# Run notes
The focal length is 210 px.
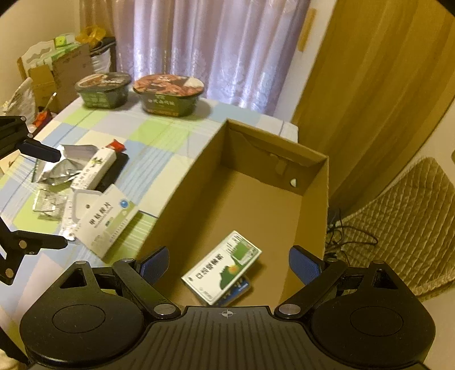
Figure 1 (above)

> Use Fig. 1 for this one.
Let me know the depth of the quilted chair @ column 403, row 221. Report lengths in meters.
0.492
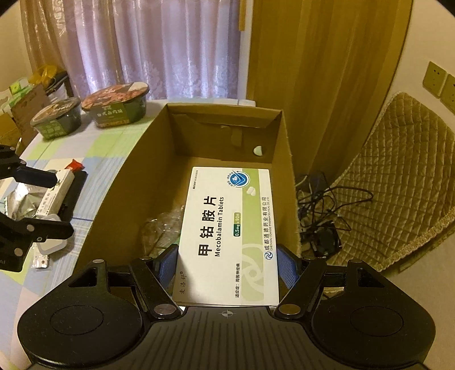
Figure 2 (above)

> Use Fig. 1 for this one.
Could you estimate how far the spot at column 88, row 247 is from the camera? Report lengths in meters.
0.293
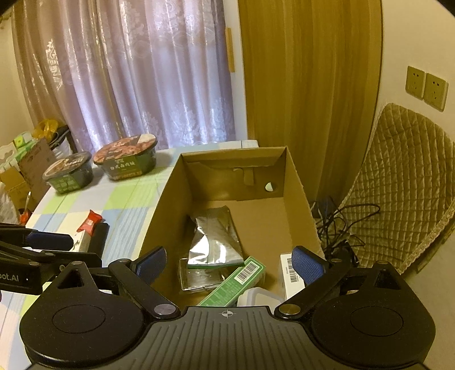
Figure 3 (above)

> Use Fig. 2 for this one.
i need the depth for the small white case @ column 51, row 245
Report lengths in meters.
0.273
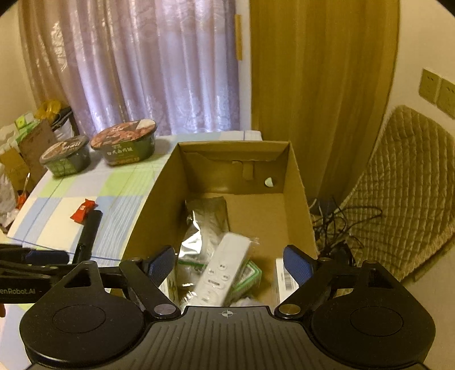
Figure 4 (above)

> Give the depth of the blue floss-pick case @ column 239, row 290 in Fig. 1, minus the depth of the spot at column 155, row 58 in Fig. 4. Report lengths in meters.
-0.839
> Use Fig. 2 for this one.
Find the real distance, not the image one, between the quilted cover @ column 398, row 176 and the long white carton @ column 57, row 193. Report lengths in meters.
0.820
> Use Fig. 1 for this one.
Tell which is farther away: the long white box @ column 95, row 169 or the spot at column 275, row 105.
spot at column 275, row 105
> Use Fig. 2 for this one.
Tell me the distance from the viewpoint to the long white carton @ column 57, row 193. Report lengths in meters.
0.326
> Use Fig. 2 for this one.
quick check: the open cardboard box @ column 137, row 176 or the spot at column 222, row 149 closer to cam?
open cardboard box @ column 137, row 176
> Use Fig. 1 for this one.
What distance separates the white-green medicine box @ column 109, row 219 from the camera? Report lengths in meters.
0.328
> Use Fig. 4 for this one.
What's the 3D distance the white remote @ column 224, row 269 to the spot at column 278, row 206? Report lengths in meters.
0.208
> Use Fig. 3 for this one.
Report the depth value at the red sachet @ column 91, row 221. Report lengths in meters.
0.439
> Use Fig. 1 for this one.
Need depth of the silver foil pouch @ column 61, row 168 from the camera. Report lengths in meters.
0.363
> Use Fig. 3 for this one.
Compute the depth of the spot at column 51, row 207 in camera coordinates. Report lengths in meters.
0.521
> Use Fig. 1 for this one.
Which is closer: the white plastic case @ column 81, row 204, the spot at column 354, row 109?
white plastic case @ column 81, row 204
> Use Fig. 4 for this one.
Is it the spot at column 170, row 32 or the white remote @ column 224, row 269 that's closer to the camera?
white remote @ column 224, row 269
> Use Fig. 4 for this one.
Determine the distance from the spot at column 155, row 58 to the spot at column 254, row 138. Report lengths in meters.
1.058
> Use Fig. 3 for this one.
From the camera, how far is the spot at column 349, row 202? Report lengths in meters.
0.749
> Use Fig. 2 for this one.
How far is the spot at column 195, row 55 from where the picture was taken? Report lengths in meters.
1.166
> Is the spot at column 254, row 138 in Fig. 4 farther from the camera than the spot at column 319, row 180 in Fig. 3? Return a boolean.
False
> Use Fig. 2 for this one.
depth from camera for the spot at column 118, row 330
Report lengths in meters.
0.044
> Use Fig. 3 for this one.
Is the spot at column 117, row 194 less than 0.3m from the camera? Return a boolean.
False
